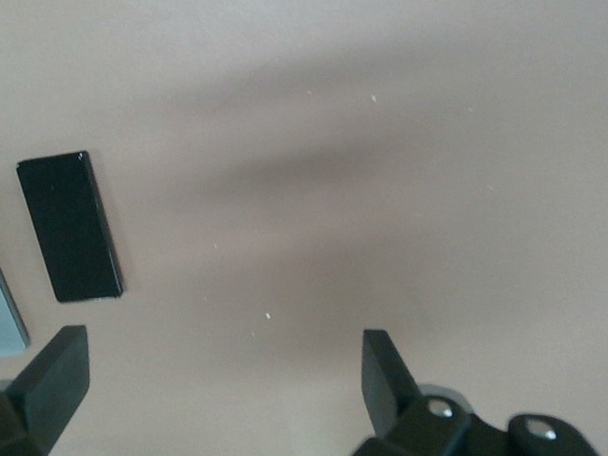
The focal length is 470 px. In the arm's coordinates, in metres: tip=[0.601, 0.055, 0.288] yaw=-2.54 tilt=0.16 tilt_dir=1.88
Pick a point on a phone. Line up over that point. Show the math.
Phone: pixel (68, 226)
Where the gripper would land: (260, 149)
Error right in the picture ≈ -0.198 m
Error up in the picture ≈ -0.079 m
Picture right, in the arm's axes = (cos(yaw), sin(yaw)) = (cos(-2.54), sin(-2.54)) = (-0.824, -0.566)
Picture up, in the arm's axes = (-sin(yaw), cos(yaw)) = (0.566, -0.824)
Move = error right × picture right + error up × picture up = -0.198 × (-0.824, -0.566) + (-0.079) × (0.566, -0.824) = (0.118, 0.177) m
Goal = tip + move = (0.601, 0.055) + (0.118, 0.177) = (0.719, 0.232) m
Distance to move = √(0.118² + 0.177²) = 0.213 m
Lined up already (within 0.02 m)? 0.213 ≥ 0.02, so no
